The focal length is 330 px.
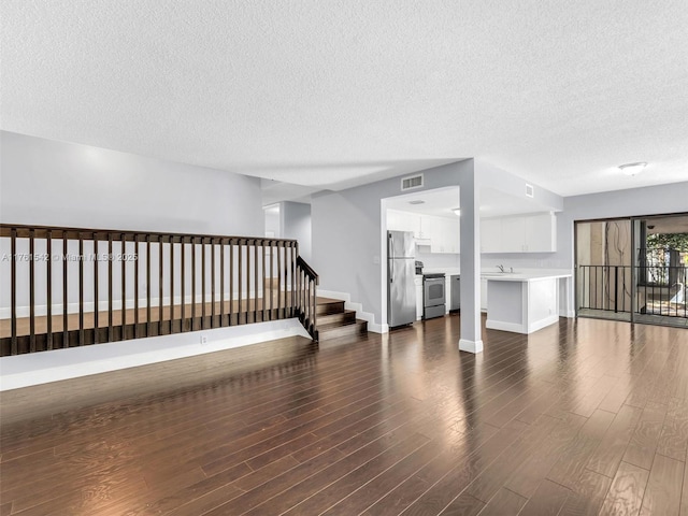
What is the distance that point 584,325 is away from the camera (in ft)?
20.4

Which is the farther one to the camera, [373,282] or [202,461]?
[373,282]

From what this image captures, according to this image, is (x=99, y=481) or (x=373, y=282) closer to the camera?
(x=99, y=481)

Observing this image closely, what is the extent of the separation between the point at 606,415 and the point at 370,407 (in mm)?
1901

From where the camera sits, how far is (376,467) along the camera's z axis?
80.2 inches

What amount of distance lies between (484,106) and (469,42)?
38.4 inches

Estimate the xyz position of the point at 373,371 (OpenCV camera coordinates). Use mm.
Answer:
(338, 1298, 3799)

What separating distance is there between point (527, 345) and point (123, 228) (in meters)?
5.95

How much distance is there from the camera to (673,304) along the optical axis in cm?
804

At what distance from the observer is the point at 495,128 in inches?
132

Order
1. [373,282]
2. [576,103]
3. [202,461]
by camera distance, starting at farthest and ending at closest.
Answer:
[373,282], [576,103], [202,461]

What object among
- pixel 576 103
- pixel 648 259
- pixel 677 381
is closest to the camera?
pixel 576 103

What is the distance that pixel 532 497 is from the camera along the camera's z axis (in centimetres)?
177

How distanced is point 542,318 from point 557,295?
1011 millimetres

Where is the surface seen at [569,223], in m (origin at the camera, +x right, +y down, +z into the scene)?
(4.73, -0.73, 6.98)

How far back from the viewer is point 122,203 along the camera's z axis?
4.62m

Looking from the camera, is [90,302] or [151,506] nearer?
[151,506]

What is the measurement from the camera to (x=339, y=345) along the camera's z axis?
499 centimetres

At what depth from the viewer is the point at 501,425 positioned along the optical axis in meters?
2.54

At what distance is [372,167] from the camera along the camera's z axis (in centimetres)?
475

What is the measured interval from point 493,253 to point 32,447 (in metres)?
8.32

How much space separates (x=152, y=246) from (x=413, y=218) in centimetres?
504

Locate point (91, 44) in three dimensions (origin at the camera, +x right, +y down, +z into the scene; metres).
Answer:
(-1.54, -1.30, 2.02)
